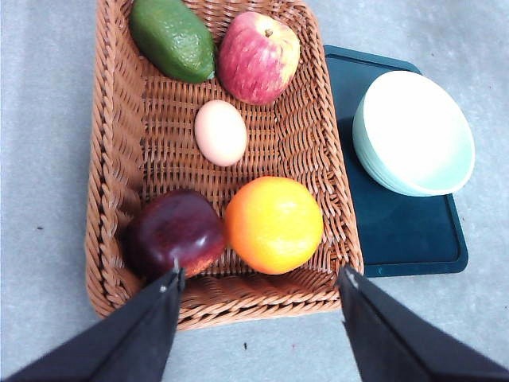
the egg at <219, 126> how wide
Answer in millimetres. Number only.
43

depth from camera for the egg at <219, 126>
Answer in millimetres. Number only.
297

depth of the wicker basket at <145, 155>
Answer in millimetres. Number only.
305

